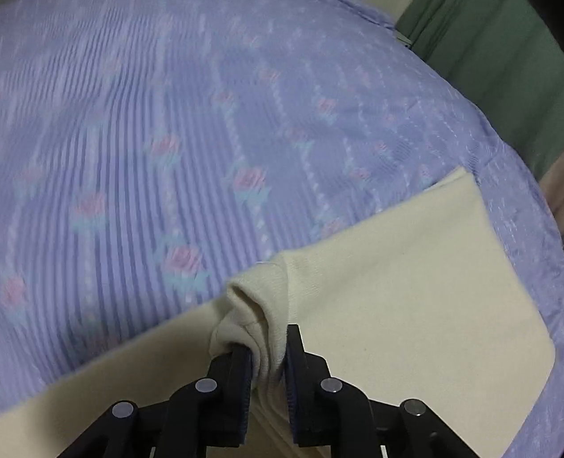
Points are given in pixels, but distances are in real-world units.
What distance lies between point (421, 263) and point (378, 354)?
0.242 feet

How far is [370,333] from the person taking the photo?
12.4cm

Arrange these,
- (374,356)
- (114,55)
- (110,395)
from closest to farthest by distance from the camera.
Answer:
(110,395), (374,356), (114,55)

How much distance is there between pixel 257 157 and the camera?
0.627 feet

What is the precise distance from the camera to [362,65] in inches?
13.77

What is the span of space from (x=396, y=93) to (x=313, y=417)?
1.311 feet

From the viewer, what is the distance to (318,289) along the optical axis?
0.129 meters

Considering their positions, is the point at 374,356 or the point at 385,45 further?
the point at 385,45

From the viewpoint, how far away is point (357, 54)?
0.372 m

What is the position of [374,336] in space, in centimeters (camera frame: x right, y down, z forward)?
(4.8, 5.2, 12.5)

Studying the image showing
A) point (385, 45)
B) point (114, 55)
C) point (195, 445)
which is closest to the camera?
point (195, 445)

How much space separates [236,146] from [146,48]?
0.178m

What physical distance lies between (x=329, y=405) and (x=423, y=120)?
37.2cm

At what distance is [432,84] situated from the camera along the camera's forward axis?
47.9 cm

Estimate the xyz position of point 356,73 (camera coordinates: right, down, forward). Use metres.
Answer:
(0.103, -0.214, 0.321)

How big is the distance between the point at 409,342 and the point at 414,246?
0.069 metres

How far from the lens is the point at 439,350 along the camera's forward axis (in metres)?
0.136

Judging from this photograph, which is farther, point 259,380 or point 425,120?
point 425,120

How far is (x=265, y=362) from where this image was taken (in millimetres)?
91

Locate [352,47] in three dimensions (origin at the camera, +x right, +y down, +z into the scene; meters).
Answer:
(0.124, -0.318, 0.387)

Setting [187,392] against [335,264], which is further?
[335,264]

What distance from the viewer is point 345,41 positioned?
390mm
